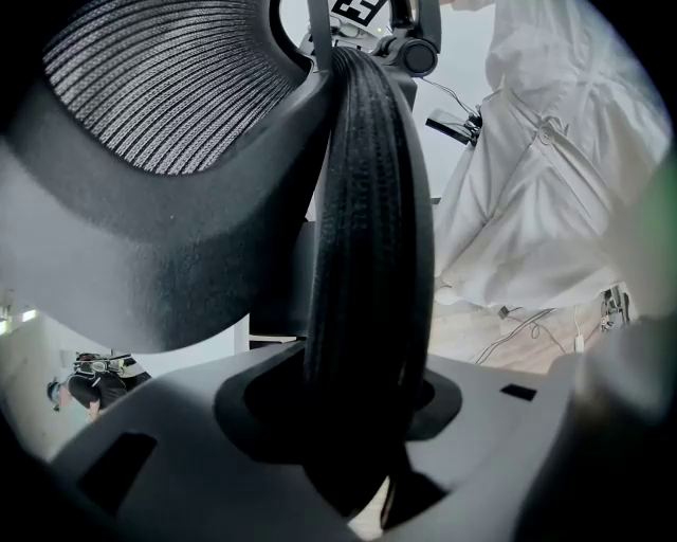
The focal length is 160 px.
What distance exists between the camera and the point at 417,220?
0.057m

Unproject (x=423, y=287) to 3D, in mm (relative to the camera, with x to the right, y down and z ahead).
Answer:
(31, 7, 55)

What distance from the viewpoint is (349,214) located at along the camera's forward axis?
0.061m

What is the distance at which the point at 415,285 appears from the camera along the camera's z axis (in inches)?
2.19

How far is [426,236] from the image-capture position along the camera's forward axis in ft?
0.184

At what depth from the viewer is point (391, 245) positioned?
0.191 feet

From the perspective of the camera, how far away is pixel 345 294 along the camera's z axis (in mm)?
60

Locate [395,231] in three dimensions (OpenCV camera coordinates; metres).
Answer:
(0.021, -0.015, 0.058)

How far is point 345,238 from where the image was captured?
0.200 feet

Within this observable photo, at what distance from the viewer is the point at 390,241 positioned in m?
0.058

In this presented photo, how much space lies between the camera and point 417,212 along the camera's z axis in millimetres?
57
